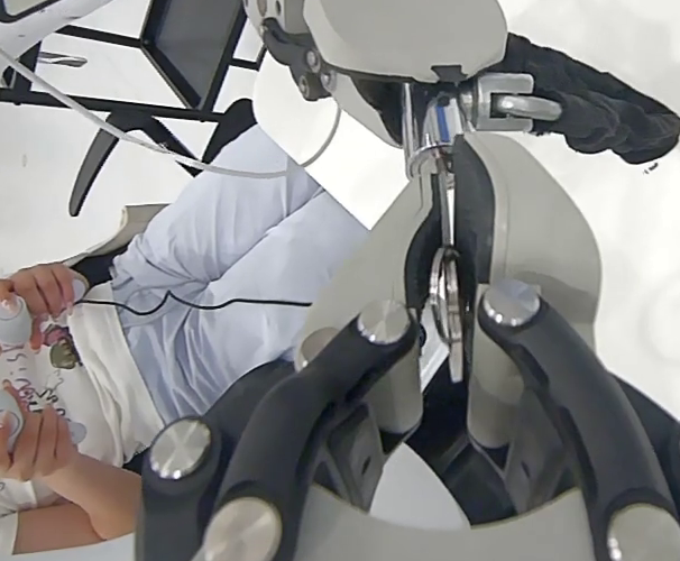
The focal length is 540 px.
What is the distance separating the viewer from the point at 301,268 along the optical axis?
77.8cm

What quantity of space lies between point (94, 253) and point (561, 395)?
117.7cm

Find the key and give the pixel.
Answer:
(443, 279)

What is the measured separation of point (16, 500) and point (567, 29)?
2.798ft

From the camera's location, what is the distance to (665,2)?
331 millimetres

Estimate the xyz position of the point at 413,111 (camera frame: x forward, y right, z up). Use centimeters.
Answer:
(14.0, 1.8, 4.5)

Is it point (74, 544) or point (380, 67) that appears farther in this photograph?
point (74, 544)

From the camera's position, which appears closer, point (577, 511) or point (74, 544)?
point (577, 511)

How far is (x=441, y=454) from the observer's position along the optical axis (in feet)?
3.054

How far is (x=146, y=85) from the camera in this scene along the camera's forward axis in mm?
2223

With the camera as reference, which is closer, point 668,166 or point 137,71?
point 668,166

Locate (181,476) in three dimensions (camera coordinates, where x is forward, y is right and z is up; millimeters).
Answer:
(76, -19, -23)

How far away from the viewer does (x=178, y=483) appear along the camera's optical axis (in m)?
0.076

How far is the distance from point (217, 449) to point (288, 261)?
0.712m

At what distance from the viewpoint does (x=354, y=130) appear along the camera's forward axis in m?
0.586

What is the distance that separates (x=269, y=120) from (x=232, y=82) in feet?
3.929

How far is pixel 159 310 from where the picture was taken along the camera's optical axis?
89.3 centimetres

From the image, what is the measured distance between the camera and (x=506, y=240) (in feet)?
0.299
